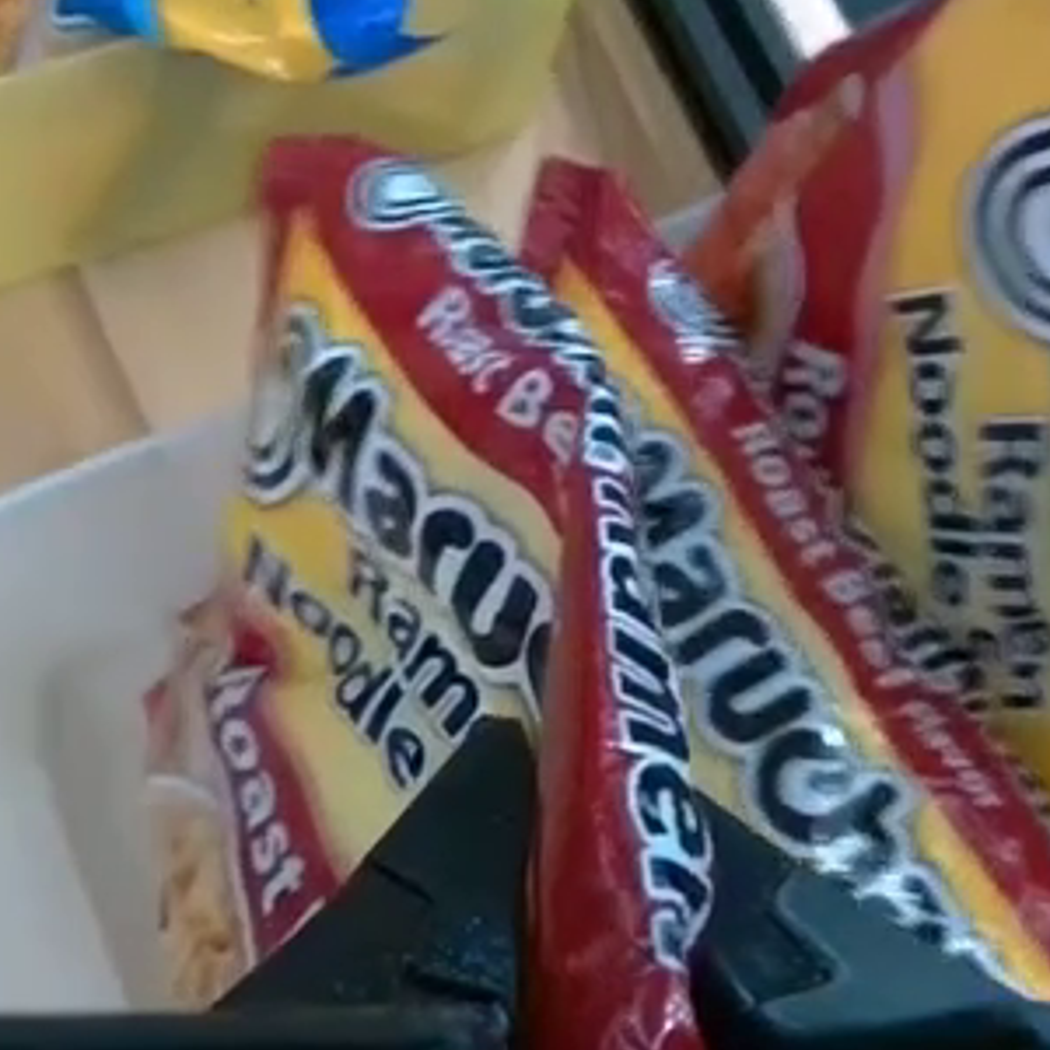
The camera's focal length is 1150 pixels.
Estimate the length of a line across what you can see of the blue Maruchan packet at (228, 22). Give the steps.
Real size ~ 6.4 cm
Opposite edges: (57, 22), (453, 22)
Size in the image = 453 - 57 = 396 px
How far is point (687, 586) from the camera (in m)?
0.140
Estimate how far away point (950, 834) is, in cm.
12.7
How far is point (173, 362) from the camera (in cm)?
24.1
